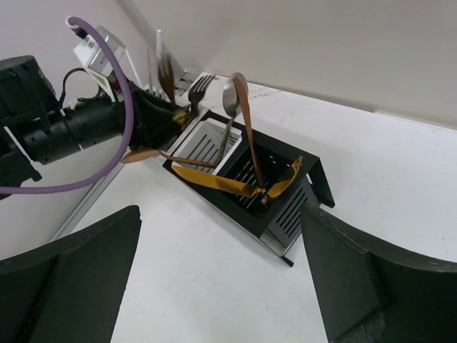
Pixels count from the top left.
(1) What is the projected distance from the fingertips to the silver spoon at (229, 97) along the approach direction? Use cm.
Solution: Estimated 19.2 cm.
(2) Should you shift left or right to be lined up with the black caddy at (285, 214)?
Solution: Right, no doubt.
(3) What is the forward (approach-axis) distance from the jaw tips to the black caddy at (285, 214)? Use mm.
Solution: 85 mm or so.
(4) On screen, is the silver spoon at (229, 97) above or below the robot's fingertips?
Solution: The silver spoon at (229, 97) appears above the robot's fingertips in the photo.
